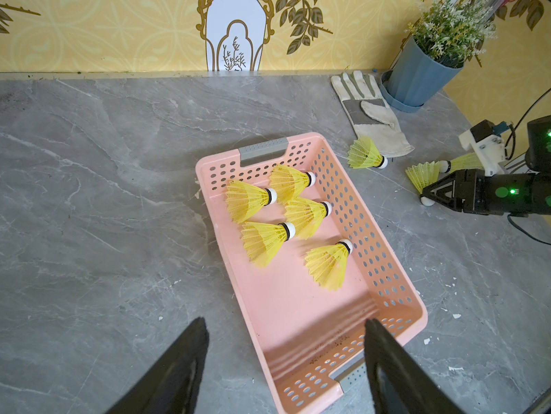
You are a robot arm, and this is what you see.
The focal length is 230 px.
Q1. Report the depth difference of the spot at column 444, row 126 with respect to the spot at column 492, row 263. Report lengths in cm. Leave out the unit.
A1. 15.6

Q2. How far from the spot at column 492, row 263 is the spot at column 541, row 223 in cm? Leave out the unit.
A2. 21.9

Q3. Work out how far the spot at column 111, row 301 is from the camera's viewpoint. Report lengths in cm. Leave out the unit.
A3. 29.7

Q4. I want to know how far the spot at column 294, row 334 is from the camera. Report lengths in cm. Leave out the unit.
A4. 32.4

Q5. From the camera, how far is the spot at column 120, row 31 in cm? Leave out the unit.
A5. 41.3

